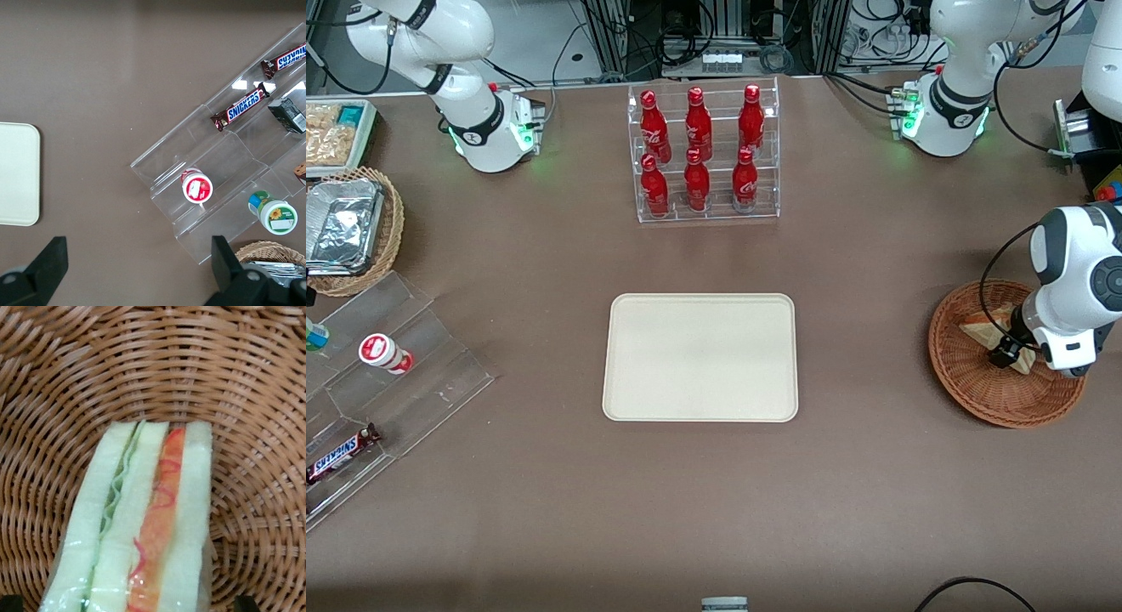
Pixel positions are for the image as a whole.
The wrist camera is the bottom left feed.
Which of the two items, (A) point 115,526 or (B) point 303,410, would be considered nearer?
(A) point 115,526

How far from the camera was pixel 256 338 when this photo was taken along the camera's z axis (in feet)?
0.546

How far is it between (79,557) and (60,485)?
6.9cm

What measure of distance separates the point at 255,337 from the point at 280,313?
1.4 centimetres

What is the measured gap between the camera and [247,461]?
0.172 meters

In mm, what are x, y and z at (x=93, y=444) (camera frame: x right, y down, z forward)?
(-29, -7, 181)

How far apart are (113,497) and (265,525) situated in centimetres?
8.0

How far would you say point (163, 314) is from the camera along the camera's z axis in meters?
0.170

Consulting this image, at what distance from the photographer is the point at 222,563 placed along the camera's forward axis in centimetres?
17.9

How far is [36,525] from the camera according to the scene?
192 mm

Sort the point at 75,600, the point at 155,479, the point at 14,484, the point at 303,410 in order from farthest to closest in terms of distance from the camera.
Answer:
1. the point at 14,484
2. the point at 303,410
3. the point at 155,479
4. the point at 75,600

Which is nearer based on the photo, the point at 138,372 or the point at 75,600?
the point at 75,600

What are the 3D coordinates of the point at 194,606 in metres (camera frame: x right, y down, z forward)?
(0.013, 0.047, 0.114)

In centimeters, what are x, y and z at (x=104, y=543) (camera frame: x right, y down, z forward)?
(-1.7, 2.9, 12.5)

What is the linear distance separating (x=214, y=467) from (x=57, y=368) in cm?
8.9

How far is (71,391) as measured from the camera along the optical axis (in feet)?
0.584

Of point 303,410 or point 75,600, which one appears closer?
point 75,600

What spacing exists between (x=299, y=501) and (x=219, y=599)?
64 millimetres

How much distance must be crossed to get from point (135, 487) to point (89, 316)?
8.5cm

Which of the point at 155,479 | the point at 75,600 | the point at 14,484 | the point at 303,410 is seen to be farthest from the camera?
the point at 14,484

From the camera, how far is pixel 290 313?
0.525 feet

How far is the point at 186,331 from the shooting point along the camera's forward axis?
17.0cm

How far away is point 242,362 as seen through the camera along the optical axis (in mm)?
168
